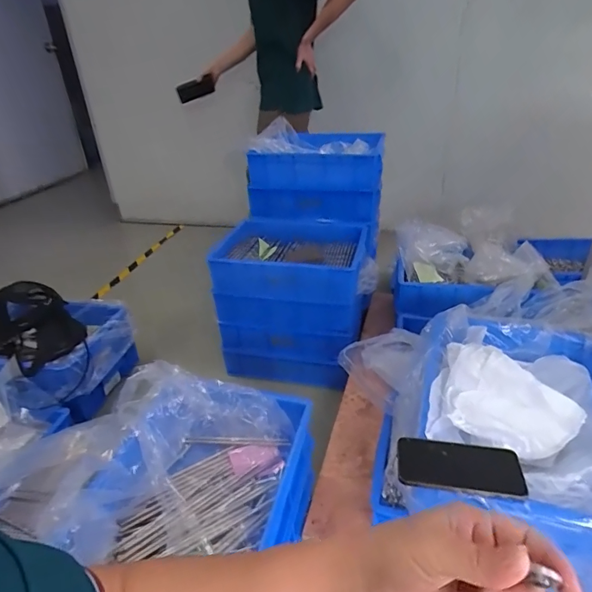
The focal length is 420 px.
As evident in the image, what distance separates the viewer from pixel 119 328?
1.275m

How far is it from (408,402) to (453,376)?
132mm

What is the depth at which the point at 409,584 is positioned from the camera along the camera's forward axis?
0.269 meters

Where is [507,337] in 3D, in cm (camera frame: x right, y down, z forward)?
(42.1, 8.3, 82.7)

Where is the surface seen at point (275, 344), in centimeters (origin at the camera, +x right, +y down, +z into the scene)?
(-6.0, 14.2, 122.9)

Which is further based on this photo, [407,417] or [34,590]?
[407,417]

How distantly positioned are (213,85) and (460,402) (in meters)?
1.475

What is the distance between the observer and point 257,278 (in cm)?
112.8

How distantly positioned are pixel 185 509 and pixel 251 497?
0.110 m

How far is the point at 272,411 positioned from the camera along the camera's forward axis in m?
0.790

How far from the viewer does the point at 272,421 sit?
0.796 metres

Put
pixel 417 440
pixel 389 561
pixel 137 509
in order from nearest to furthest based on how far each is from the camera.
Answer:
pixel 389 561 < pixel 417 440 < pixel 137 509

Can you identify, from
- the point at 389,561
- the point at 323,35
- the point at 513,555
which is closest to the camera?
the point at 513,555

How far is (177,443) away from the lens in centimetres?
75.9

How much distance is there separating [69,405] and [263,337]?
56.3 cm

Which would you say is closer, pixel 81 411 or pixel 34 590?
pixel 34 590

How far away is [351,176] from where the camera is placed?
46.79 inches

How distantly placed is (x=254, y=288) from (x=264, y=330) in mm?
136

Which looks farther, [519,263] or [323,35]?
[323,35]

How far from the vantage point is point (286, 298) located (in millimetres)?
1132

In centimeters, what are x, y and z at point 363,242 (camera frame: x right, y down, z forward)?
(19.3, -15.3, 118.5)

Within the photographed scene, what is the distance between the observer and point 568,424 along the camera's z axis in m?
0.650

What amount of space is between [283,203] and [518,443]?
3.147ft
